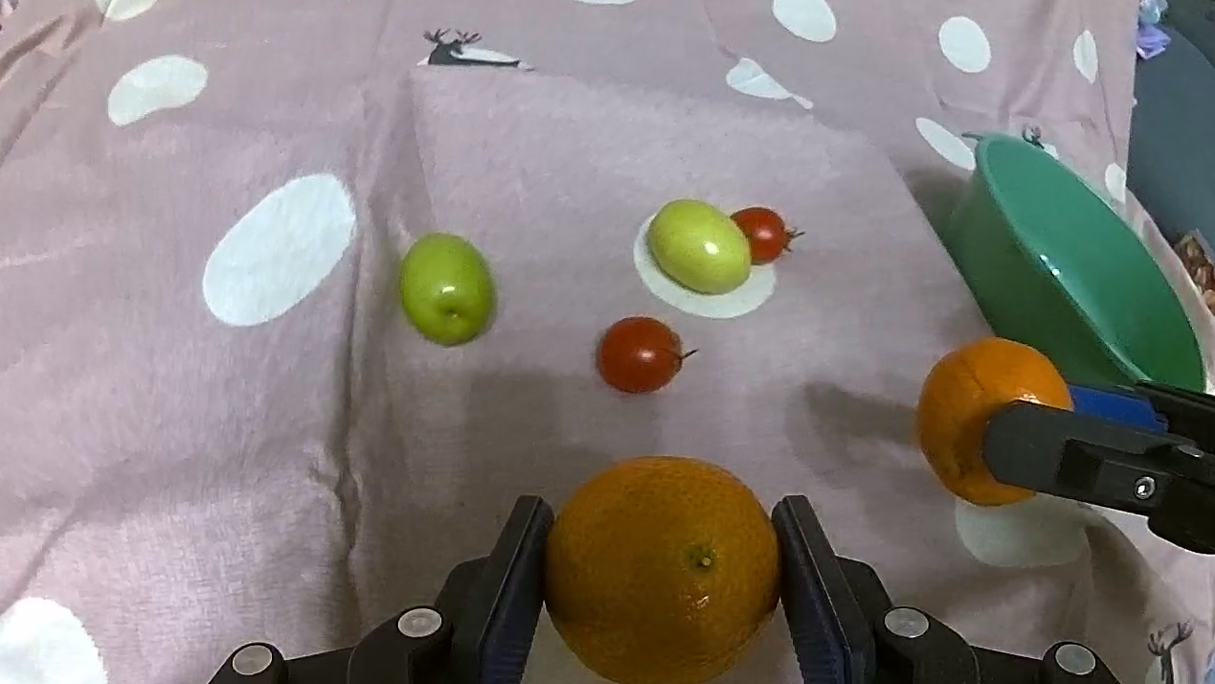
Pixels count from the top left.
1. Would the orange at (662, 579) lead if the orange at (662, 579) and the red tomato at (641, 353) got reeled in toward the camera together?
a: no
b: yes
b
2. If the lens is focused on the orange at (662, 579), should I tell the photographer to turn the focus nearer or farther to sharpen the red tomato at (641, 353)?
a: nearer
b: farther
b
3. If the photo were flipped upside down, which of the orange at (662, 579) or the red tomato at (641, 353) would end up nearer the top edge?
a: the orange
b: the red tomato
a
